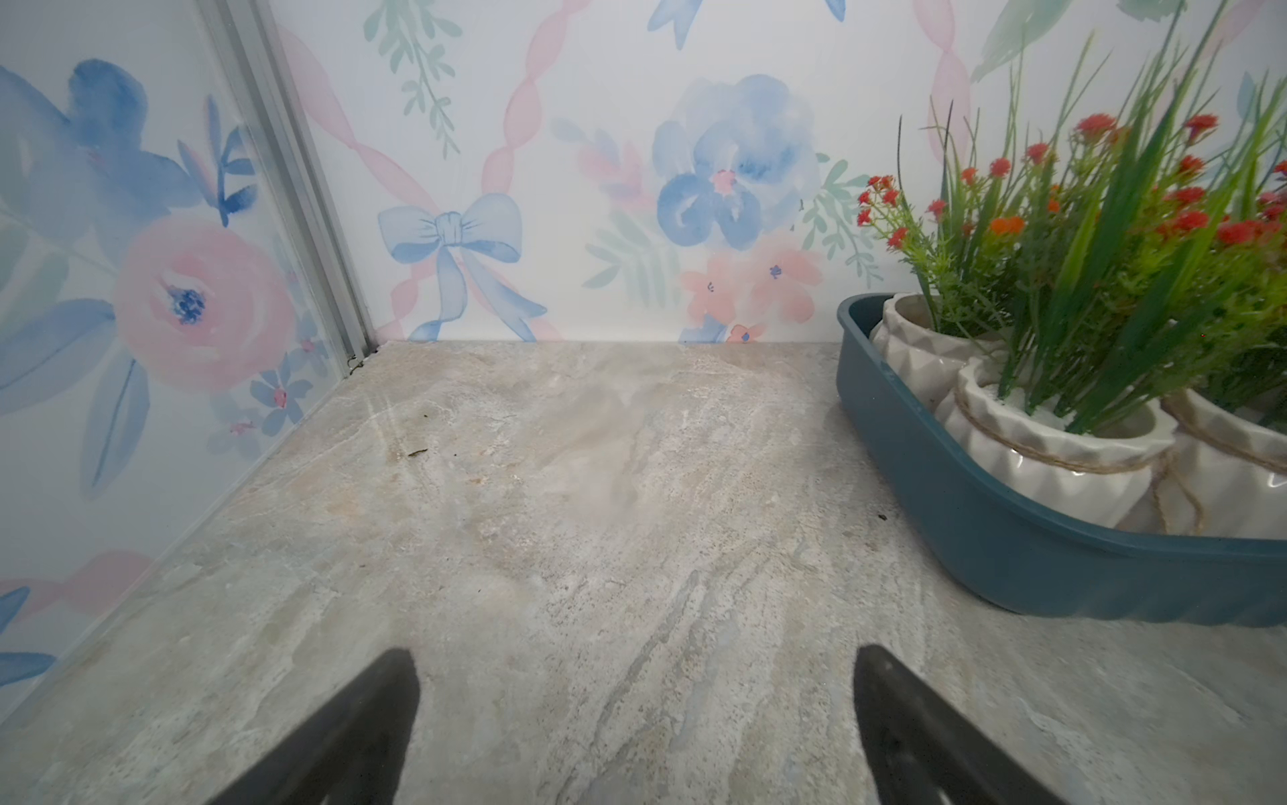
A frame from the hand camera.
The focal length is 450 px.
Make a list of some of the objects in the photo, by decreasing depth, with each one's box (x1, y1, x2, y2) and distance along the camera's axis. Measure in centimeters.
1. white ceramic pot: [871, 293, 1003, 412], 28.9 cm
2. white ceramic pot: [936, 358, 1176, 527], 20.4 cm
3. blue plastic tray: [837, 294, 1287, 627], 19.3 cm

